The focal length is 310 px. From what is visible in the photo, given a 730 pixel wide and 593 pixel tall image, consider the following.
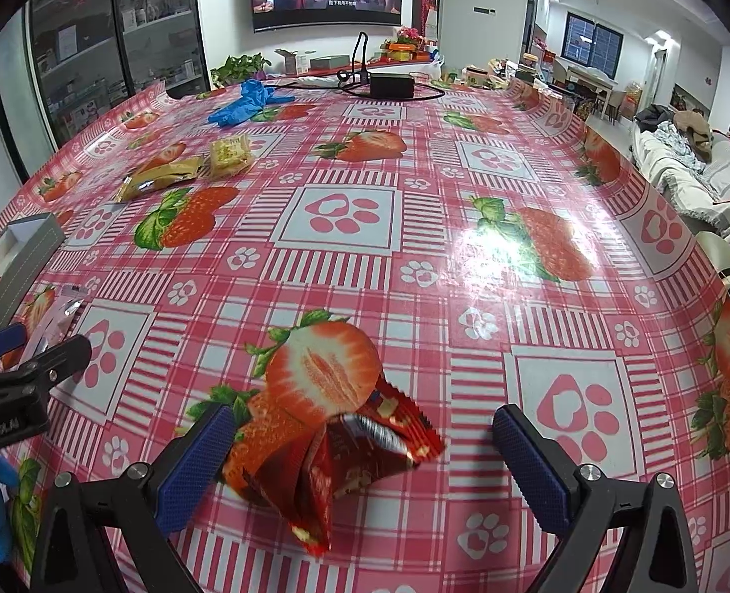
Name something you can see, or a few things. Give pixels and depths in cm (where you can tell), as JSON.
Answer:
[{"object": "crumpled red snack packet", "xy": [344, 455], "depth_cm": 7.7}, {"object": "sofa", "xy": [684, 170]}]

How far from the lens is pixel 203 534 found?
0.076m

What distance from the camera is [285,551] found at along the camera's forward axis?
0.248 feet

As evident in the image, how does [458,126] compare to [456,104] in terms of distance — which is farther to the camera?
[456,104]

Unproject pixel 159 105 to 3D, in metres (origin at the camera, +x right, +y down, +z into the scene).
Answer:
(-0.466, -0.450, 0.489)

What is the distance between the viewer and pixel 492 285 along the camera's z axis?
0.152m

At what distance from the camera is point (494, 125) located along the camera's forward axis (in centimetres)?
32.8

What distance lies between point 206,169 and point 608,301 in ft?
1.111

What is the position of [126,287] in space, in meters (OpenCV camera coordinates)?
(-0.151, -0.009, 0.153)

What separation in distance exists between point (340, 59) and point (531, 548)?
2808 millimetres

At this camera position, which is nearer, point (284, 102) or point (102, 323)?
point (102, 323)

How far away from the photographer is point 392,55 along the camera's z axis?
2411mm

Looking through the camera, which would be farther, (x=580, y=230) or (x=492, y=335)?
(x=580, y=230)

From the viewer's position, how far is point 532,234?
18.1cm

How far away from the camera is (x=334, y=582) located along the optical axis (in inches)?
2.71

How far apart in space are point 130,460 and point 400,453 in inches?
4.53

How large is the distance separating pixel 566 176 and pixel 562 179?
10 mm

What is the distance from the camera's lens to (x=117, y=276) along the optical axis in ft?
0.526
